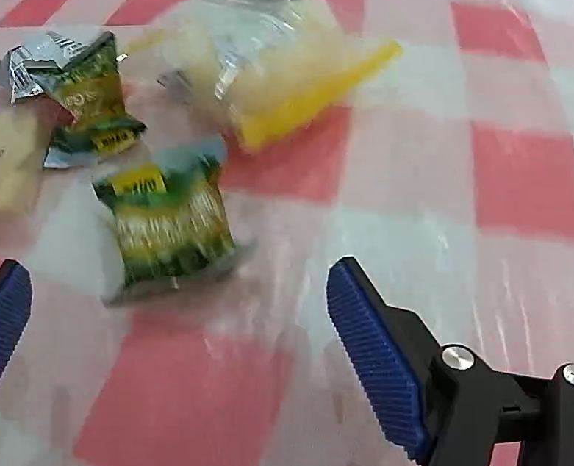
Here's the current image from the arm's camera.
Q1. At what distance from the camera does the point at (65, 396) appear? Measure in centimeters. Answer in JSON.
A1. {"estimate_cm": 13.0}

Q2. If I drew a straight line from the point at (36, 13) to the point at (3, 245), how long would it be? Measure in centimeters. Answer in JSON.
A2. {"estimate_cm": 21.7}

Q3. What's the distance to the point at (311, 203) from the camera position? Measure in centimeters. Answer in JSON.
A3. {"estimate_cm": 17.1}

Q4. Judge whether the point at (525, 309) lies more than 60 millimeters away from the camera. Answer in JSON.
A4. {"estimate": true}

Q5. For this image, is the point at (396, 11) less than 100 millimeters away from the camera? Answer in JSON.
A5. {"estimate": false}

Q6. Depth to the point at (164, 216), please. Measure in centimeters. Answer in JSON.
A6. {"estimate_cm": 14.6}

